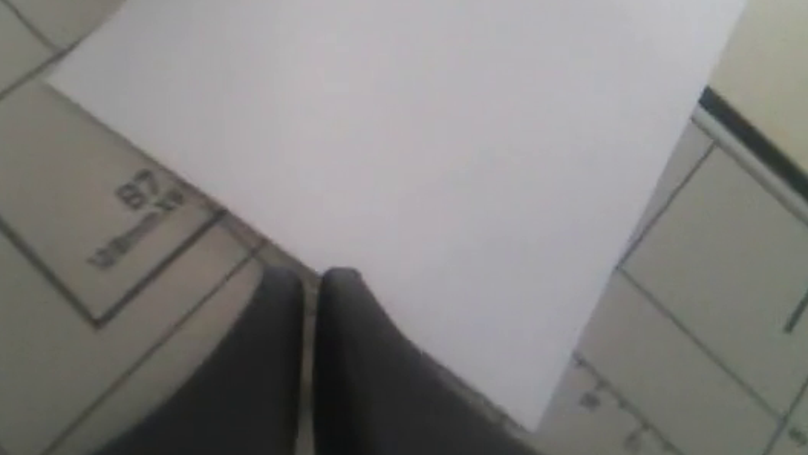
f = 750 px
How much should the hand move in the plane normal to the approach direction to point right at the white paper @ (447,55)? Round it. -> right by 2 cm, then up by 4 cm
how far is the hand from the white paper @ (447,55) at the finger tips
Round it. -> 7 cm
